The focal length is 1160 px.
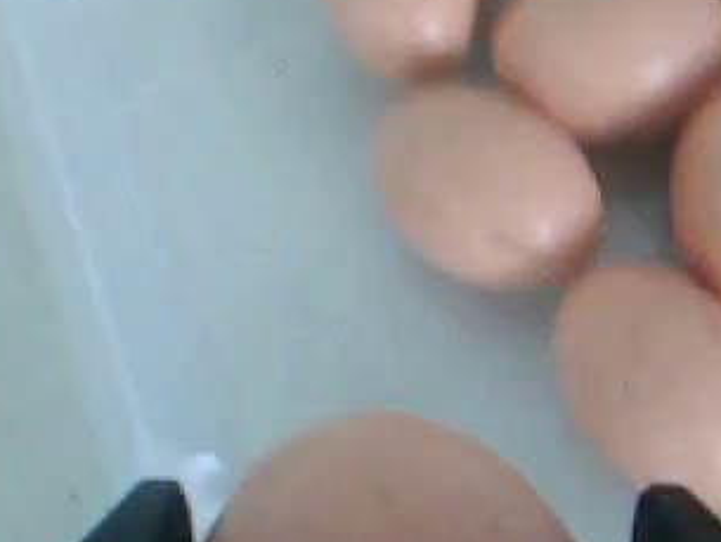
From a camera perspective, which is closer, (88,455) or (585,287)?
(585,287)

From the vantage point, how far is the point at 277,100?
32.9 cm

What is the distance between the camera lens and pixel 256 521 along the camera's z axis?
105 mm

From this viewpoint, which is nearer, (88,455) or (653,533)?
(653,533)

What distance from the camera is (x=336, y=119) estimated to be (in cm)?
32.3

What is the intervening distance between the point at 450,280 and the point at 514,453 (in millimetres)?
48

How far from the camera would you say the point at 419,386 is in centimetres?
29.9

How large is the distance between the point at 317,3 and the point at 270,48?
19 millimetres

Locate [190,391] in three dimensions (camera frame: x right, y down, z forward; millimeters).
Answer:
(-45, 32, 312)

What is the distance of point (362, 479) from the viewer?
0.340 ft

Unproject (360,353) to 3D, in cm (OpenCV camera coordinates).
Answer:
(0.0, 2.2, 30.5)

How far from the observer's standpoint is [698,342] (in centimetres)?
24.1

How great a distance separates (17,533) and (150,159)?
0.11 m

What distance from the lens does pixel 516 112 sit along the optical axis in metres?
0.26

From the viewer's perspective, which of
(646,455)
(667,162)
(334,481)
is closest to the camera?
(334,481)

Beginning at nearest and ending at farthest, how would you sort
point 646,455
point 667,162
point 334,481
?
point 334,481 → point 646,455 → point 667,162

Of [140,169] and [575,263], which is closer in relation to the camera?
[575,263]

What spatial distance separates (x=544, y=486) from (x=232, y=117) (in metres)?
0.13

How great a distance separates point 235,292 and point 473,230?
8.3 centimetres

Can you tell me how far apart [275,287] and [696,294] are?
0.12 m

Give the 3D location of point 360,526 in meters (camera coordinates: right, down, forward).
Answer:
(0.000, 0.022, 0.100)

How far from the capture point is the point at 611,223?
0.30 m

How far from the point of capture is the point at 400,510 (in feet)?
0.33
